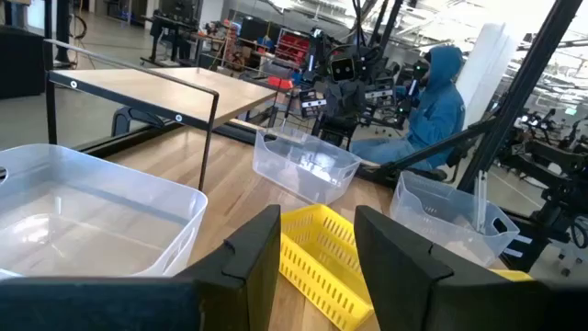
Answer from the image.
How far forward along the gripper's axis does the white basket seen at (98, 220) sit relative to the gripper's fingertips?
Looks like 213 millimeters.
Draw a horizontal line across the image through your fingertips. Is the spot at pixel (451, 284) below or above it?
The spot at pixel (451, 284) appears below the fingertips in the image.
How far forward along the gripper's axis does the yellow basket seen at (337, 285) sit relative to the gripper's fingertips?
Looks like 138 millimeters.
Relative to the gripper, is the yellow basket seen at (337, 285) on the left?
No
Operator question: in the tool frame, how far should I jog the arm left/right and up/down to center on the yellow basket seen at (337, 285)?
Move 30 millimeters to the right and 152 millimeters down.
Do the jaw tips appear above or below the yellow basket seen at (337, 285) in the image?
The jaw tips appear above the yellow basket seen at (337, 285) in the image.
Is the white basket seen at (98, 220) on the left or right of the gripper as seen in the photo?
Left for the white basket seen at (98, 220).
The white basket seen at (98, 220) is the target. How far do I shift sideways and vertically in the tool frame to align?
The alignment correction needed for the white basket seen at (98, 220) in the gripper's own frame is 247 millimeters to the left and 123 millimeters down.
